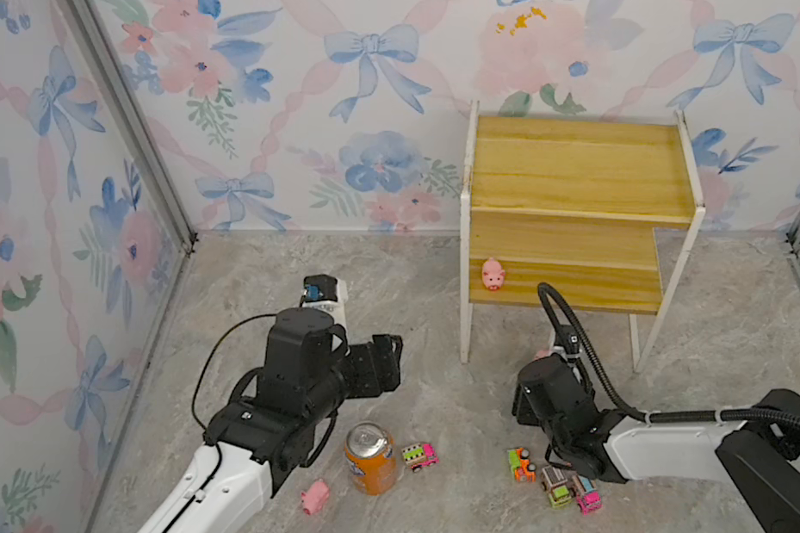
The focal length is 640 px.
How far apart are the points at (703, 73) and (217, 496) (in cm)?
92.2
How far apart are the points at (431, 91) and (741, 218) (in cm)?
65.0
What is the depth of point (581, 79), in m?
1.02
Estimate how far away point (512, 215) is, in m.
0.80
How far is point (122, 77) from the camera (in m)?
0.99
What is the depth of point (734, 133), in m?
1.10
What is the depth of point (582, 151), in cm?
87.9
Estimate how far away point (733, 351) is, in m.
1.07
